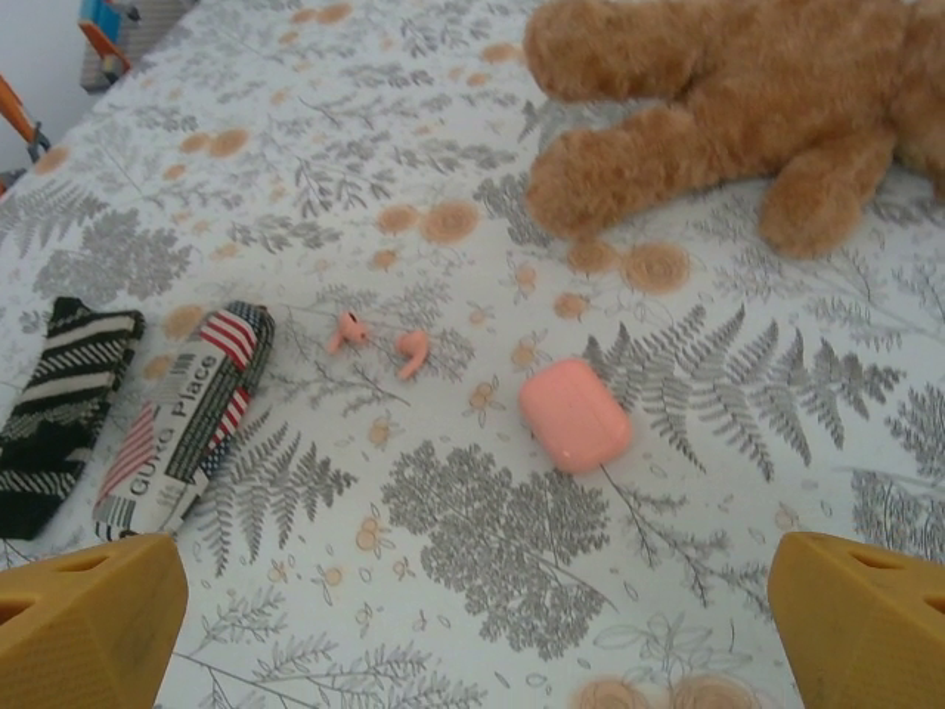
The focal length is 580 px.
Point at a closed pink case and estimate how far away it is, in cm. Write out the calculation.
Position in the image: (573, 414)
Edge pixels: (541, 371), (608, 463)
Size in pixels = sqrt((608 - 541)^2 + (463 - 371)^2) = 114 px
Actual size ≈ 5.9 cm
Distance = focal length * actual size / size in pixels = 580 * 5.9 / 114 = 30.0 cm
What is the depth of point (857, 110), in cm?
30.9
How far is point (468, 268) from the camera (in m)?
0.388
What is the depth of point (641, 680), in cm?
24.5
